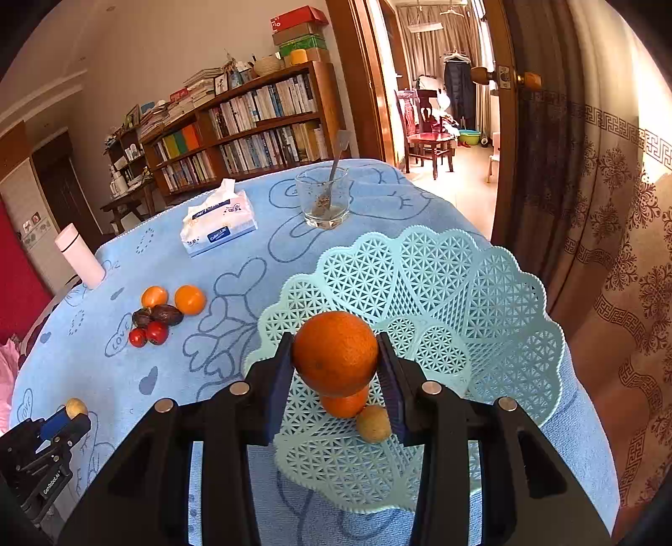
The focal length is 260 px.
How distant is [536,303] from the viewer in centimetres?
13.6

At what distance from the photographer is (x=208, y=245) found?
382 millimetres

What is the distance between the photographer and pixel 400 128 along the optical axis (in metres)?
2.228

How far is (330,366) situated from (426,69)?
17.183ft

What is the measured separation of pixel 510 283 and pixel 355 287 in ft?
0.441

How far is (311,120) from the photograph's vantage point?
1.089 m

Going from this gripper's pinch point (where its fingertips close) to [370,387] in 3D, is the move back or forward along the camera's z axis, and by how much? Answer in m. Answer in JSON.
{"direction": "forward", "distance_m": 0.051}

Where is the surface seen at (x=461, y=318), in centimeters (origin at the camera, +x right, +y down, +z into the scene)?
(10.7, 3.6, 19.5)

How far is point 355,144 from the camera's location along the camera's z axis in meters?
1.276

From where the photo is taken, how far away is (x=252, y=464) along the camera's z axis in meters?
0.150

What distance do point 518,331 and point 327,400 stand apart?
0.143 meters

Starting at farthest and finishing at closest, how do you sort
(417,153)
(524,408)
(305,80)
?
(417,153) → (305,80) → (524,408)

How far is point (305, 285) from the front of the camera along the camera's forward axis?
0.223 meters

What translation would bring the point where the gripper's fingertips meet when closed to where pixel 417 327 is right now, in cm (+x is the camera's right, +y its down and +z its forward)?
(7.1, 0.8, 7.8)

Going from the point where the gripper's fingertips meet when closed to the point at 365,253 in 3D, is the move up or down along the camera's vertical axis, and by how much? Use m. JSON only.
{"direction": "up", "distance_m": 0.056}

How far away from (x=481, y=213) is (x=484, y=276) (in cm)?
194.9

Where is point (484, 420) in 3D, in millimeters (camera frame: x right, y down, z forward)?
(47, 46, 61)

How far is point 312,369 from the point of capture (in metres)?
0.103

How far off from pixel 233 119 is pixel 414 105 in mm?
2022

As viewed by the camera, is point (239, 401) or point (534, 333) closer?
point (239, 401)

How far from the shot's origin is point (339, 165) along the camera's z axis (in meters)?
0.490

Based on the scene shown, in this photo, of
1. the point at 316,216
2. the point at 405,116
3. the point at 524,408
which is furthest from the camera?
the point at 405,116

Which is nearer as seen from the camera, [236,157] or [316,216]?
[316,216]

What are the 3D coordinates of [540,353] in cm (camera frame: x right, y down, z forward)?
(13.2, 4.9, 11.9)

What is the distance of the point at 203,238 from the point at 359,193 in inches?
10.40

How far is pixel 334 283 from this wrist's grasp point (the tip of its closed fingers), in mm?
106
